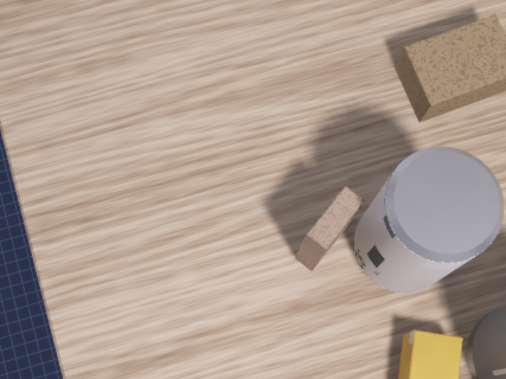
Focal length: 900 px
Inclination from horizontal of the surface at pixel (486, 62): 0 degrees
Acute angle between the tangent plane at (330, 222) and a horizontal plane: 0 degrees
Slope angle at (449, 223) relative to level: 0 degrees
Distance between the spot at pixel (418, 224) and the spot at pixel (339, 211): 2 inches
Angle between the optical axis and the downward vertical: 15 degrees
